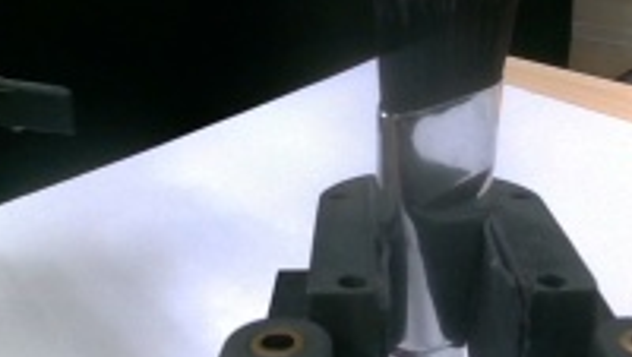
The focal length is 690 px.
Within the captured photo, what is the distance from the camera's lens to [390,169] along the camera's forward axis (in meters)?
0.082

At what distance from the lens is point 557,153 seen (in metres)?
0.450

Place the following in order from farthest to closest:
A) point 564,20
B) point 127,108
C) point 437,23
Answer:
point 564,20 > point 127,108 > point 437,23

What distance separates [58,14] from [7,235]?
0.623m

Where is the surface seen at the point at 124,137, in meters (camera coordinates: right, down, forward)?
(-0.303, -0.066, 1.127)

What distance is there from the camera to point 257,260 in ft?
1.335

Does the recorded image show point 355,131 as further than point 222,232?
Yes

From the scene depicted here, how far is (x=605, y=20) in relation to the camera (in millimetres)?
1643

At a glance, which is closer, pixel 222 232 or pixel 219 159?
pixel 222 232

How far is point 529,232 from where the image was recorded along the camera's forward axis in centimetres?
7.7

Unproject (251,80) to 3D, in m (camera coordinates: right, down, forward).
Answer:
(-0.110, -0.172, 1.218)

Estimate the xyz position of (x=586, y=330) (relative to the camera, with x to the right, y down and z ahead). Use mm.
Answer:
(28, 16, 68)

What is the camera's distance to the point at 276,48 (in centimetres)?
122.8

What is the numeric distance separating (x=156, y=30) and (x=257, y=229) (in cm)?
74.6

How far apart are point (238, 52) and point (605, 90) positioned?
0.738m

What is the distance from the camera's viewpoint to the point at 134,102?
1.121 m

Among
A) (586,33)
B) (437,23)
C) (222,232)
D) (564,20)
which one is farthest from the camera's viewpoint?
(586,33)

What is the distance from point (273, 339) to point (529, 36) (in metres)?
1.388

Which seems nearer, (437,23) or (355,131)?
(437,23)

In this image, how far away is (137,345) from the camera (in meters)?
0.361

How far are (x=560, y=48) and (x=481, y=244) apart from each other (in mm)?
1414

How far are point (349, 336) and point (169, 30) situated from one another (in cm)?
110.3

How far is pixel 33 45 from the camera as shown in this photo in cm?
102.9
